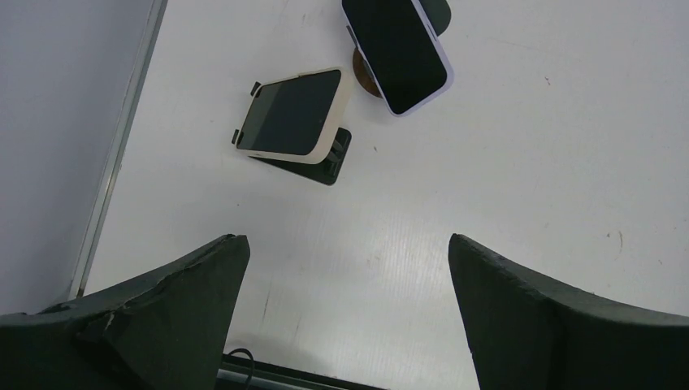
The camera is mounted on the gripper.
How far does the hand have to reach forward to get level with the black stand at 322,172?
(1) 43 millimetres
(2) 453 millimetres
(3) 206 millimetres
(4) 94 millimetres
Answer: 3
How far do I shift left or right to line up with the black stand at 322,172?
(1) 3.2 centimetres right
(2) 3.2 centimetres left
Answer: 2
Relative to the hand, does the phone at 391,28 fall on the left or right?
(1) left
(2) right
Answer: 2
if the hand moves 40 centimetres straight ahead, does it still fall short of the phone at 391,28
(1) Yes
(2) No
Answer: 2
